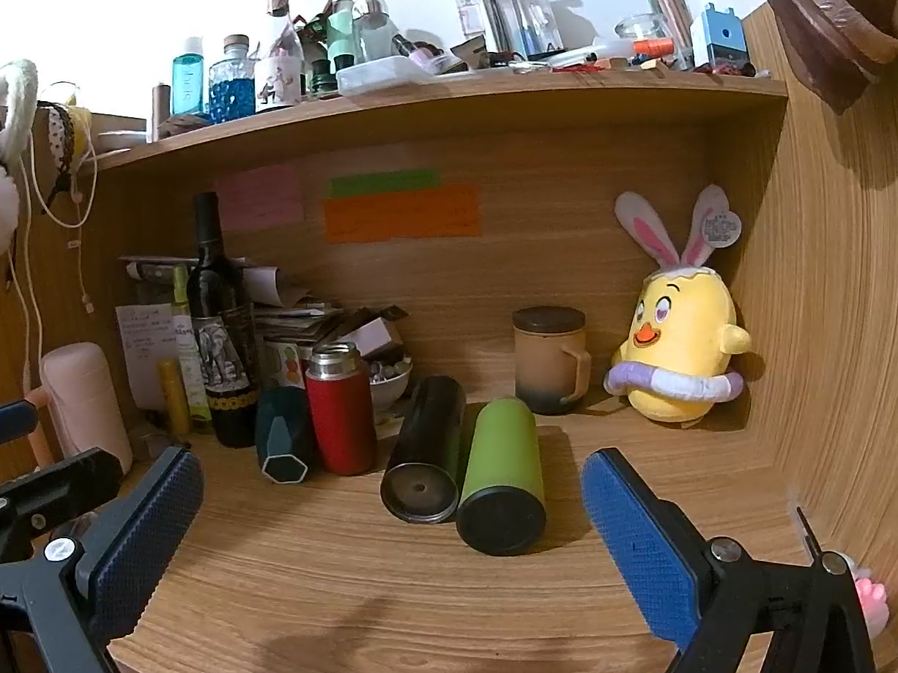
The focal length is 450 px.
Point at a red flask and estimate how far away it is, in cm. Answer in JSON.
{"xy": [340, 408], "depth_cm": 41.8}
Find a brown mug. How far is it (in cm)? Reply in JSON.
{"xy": [549, 359], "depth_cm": 49.2}
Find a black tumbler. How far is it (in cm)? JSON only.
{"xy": [425, 449], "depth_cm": 36.5}
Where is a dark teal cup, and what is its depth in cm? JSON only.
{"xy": [286, 434], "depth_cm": 42.4}
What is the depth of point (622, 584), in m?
0.248
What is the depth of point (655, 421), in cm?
46.0
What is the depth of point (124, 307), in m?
0.525
